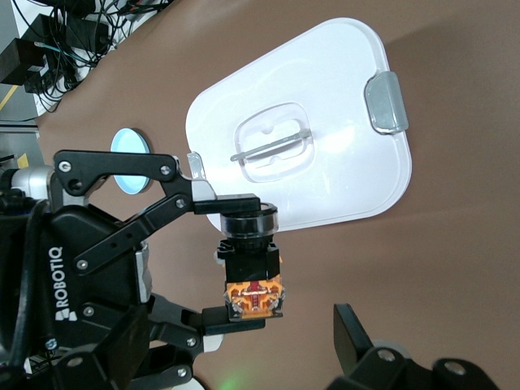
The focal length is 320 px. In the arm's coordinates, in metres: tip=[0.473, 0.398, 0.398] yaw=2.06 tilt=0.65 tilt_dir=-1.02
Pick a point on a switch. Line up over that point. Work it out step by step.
Switch: pixel (253, 272)
Going straight down, the gripper lands at: (410, 201)
Gap right in the image ≈ -0.020 m
Gap up in the image ≈ 0.004 m
Image right, in the arm's axes = (cos(yaw), sin(yaw)) = (cos(2.06), sin(2.06)) = (-0.470, 0.883)
Image up, in the arm's axes = (-sin(yaw), cos(yaw)) = (-0.883, -0.470)
Move = gap right * image right + gap up * image up = -0.020 * (-0.470, 0.883) + 0.004 * (-0.883, -0.470) = (0.006, -0.020) m
Target = tip + move = (0.473, 0.398) + (0.006, -0.020) = (0.479, 0.378) m
Length of the move = sqrt(0.006^2 + (-0.020)^2) = 0.021 m
Lined up before the move (within 0.02 m)? 0.021 >= 0.02, so no
